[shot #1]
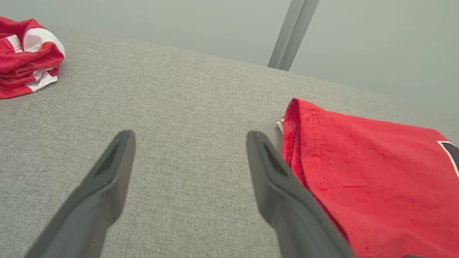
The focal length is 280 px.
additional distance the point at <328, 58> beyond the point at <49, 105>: 572 mm
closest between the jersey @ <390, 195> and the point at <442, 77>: the jersey @ <390, 195>
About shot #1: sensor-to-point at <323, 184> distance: 252 mm
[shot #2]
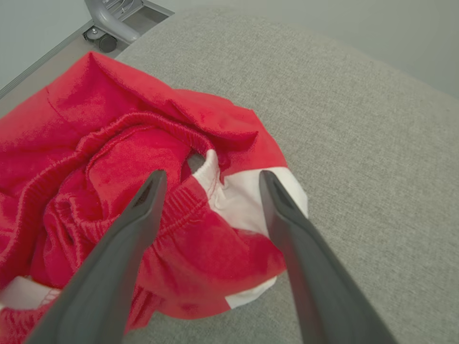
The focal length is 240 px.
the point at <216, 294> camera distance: 106 mm
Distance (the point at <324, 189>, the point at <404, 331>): 85 mm
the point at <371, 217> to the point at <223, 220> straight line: 99 mm
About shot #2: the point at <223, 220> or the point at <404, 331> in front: the point at <223, 220>
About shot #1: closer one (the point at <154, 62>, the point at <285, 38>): the point at <154, 62>
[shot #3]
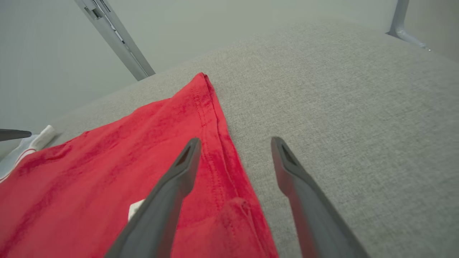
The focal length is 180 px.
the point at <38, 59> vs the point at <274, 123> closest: the point at <274, 123>
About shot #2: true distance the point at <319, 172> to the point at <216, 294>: 101 mm
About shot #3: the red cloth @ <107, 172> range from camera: 175 mm
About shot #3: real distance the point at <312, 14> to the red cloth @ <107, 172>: 748 mm
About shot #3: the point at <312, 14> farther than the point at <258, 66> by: 375 mm
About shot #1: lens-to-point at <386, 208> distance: 248 mm
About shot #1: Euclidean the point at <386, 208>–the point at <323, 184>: 51 mm
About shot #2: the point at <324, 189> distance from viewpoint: 156 mm
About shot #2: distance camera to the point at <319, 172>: 160 mm
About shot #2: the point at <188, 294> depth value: 104 mm
